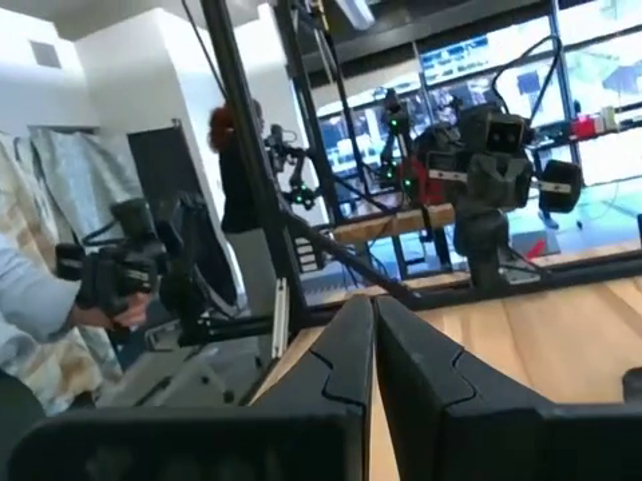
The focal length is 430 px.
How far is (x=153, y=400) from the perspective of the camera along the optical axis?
2.665 metres

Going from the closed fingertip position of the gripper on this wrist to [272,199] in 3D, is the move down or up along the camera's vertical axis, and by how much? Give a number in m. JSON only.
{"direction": "up", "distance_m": 0.096}

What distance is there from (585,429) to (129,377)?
3.495m

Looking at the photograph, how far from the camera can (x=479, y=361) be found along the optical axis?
0.069m

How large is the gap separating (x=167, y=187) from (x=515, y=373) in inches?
144.61

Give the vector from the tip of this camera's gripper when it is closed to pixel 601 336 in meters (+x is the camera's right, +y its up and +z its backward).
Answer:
(0.335, -0.101, -0.416)

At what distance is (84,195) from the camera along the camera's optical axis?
3.262 metres

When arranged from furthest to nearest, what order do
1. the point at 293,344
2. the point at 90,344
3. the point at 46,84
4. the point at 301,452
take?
the point at 46,84, the point at 90,344, the point at 293,344, the point at 301,452

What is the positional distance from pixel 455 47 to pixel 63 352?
4022mm

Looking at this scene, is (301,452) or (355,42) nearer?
(301,452)

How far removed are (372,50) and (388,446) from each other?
163.67 inches

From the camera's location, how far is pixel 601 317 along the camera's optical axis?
57.2cm

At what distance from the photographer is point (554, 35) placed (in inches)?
155.83

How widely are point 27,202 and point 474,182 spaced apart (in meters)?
3.229

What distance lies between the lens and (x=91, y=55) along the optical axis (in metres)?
3.919

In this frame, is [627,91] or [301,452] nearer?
[301,452]

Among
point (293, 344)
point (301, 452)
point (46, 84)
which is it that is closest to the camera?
point (301, 452)

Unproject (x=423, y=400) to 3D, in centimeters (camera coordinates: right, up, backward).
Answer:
(1.5, -2.4, -6.4)

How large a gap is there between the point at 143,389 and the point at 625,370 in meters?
2.929

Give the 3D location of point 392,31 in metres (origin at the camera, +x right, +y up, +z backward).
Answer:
(0.673, 1.959, -4.028)

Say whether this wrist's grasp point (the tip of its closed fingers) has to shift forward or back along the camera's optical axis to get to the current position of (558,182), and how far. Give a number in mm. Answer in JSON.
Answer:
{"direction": "forward", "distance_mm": 422}

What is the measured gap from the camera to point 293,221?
2.770 feet

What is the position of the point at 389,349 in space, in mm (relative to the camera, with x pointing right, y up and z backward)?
(13, -21, -83)

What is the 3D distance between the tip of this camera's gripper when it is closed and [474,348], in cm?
53.3

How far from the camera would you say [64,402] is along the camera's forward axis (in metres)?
2.568

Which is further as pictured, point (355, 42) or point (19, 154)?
point (355, 42)

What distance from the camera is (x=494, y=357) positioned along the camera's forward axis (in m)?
0.549
